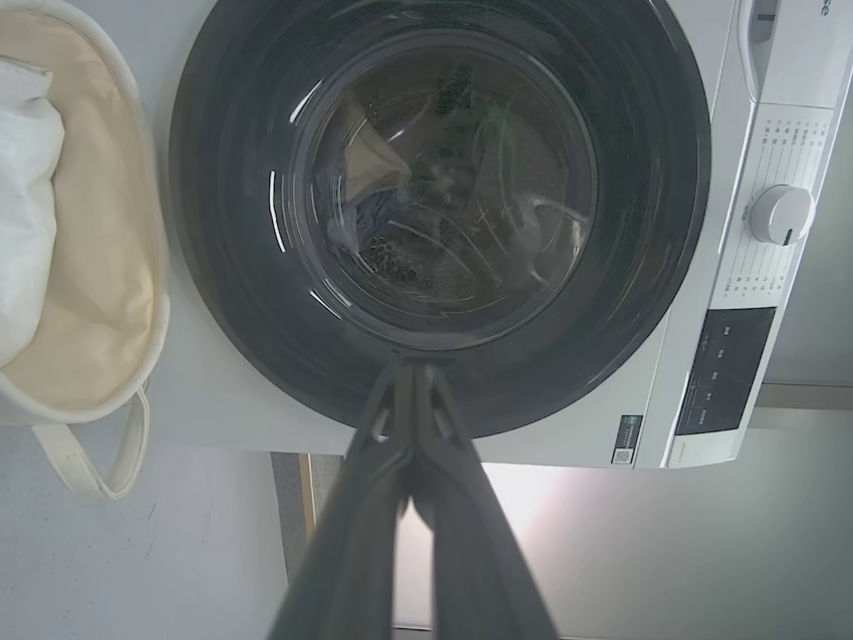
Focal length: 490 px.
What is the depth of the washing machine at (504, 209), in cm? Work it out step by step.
True size ≈ 60.6 cm
Endpoints: (167, 192), (809, 225)
Size in the image = √((809 - 167)² + (225 - 192)²) = 643 px
Depth = focal length × true size / size in the image = 490 × 60.6 / 643 = 46.2 cm
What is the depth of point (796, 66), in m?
0.413
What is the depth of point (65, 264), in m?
0.486
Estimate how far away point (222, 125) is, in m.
0.431
